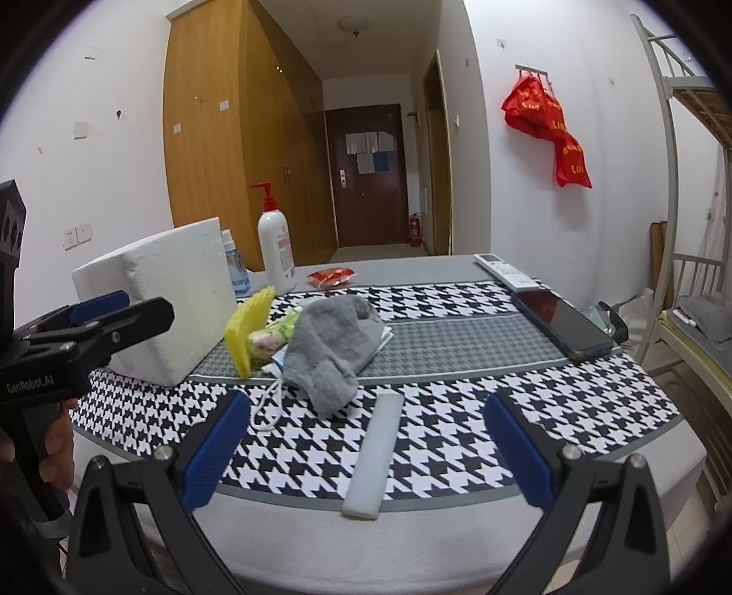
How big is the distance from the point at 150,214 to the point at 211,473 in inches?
69.27

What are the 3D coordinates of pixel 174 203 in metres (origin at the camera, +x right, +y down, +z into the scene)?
(-1.204, -0.678, 1.369)

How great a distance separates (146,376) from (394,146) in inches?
154.31

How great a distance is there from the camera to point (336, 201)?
146.83 inches

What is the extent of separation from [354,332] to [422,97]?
10.450ft

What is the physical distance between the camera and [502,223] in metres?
1.242

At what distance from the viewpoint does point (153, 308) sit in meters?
0.112

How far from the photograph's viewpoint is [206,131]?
1172 millimetres

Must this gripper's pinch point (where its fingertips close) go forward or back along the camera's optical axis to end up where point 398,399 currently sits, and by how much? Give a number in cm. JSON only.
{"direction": "forward", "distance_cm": 9.1}

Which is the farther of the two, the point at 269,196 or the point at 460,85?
the point at 460,85

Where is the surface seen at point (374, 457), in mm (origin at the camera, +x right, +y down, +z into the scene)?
(6, 98, 171)

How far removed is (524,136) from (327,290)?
1.307m

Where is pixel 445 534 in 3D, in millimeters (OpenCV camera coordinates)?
(46, 129, 120)

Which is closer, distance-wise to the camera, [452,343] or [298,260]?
[452,343]

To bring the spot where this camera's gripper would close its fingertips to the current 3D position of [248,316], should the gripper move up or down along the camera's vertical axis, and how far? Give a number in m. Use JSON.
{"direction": "up", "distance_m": 0.031}

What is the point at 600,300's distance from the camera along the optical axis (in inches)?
53.66

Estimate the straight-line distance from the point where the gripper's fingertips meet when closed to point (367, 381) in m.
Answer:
0.133

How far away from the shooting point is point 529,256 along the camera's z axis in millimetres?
1296

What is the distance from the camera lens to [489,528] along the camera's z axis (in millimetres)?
117

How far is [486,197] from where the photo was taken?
4.135ft

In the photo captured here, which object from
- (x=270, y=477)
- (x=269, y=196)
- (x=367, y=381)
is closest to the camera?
(x=270, y=477)

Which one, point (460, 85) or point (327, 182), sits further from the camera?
point (327, 182)

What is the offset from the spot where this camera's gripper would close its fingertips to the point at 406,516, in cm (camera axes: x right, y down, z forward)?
(2.3, 8.7, 0.6)

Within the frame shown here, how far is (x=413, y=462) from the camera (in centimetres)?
17.3

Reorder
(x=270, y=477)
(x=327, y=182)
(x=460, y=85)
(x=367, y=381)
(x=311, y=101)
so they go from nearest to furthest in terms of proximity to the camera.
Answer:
(x=270, y=477), (x=367, y=381), (x=460, y=85), (x=311, y=101), (x=327, y=182)

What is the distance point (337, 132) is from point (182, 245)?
385.1 centimetres

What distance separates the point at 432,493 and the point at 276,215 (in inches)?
17.55
